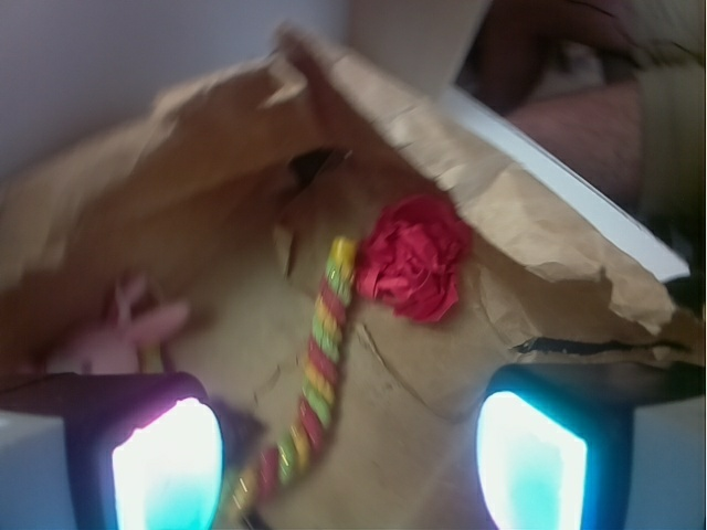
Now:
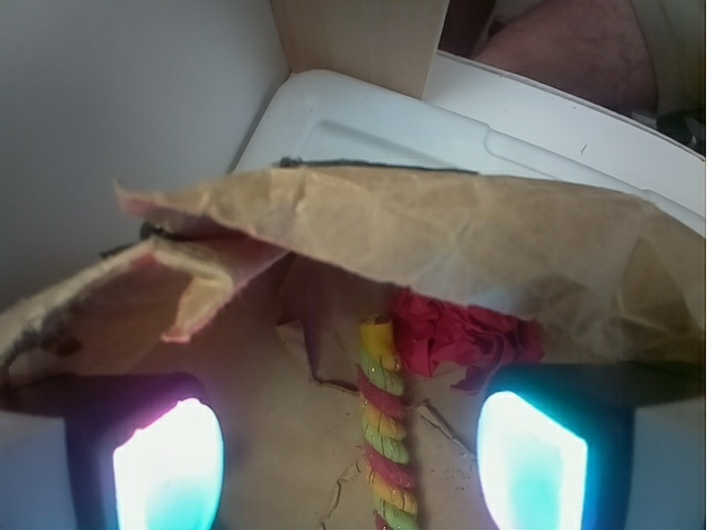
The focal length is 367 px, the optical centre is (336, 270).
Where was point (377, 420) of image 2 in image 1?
[324, 315]
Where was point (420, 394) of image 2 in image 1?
[361, 313]
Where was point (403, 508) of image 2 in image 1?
[323, 392]
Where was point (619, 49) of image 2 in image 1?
[617, 146]
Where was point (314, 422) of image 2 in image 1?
[275, 316]
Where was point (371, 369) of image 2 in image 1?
[332, 271]
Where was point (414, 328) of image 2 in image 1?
[372, 260]
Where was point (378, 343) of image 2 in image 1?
[342, 254]
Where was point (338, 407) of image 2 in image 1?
[297, 311]
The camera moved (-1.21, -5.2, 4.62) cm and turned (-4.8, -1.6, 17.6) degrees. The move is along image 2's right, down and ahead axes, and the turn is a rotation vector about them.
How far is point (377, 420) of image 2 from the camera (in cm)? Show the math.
In image 1: (324, 315)
Lens distortion: small
Corrected for the turn = (324, 315) rotated by (4.8, 1.6, -17.6) degrees = (344, 284)
Disparity in y = 284 - 420 = -136 px
Pixels from centre = 284 - 270 = 14 px
Depth = (focal length * move down - pixels from centre * move ahead) / disparity = (367 * (-5.2) - 14 * 4.62) / (-136) = (-1908.4 - 64.68) / (-136) = -1973.08 / (-136) = 14.5 cm
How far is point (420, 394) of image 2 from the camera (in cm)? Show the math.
In image 1: (361, 313)
Lens distortion: small
Corrected for the turn = (361, 313) rotated by (4.8, 1.6, -17.6) degrees = (378, 272)
Disparity in y = 272 - 394 = -122 px
Pixels from centre = 272 - 270 = 2 px
Depth = (focal length * move down - pixels from centre * move ahead) / disparity = (367 * (-5.2) - 2 * 4.62) / (-122) = (-1908.4 - 9.24) / (-122) = -1917.64 / (-122) = 15.7 cm
